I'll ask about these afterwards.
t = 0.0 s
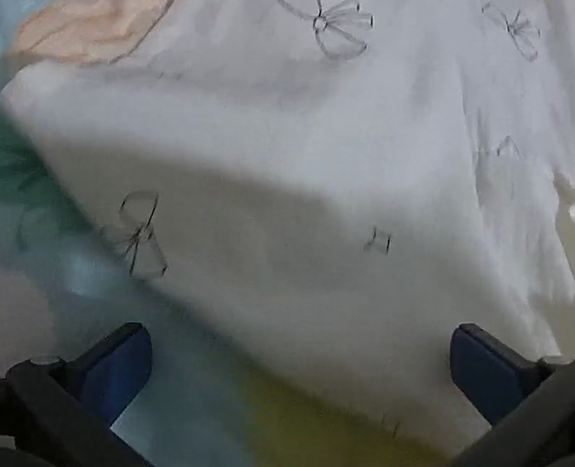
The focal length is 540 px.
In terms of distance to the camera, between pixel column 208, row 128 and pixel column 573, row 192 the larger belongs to pixel column 573, row 192.
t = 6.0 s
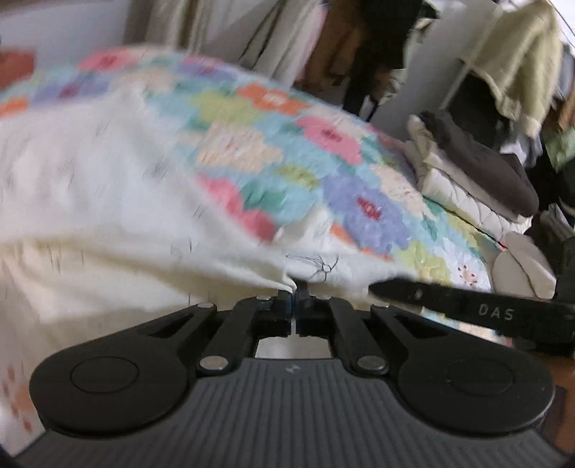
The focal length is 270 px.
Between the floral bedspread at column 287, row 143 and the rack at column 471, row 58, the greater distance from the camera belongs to the rack.
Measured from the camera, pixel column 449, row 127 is 51.3 cm away.
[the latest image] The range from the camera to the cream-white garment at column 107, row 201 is 20.4 cm.
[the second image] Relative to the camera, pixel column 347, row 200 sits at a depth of 37.5 cm.
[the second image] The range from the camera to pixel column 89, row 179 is 21.3 cm.
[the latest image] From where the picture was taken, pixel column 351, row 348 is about 6.5 cm away.
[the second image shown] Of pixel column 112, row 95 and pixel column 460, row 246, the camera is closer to pixel column 112, row 95.
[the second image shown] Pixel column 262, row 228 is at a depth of 27.5 cm.
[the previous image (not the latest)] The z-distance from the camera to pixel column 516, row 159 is 22.7 cm.
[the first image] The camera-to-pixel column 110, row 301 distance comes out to 14.7 cm.
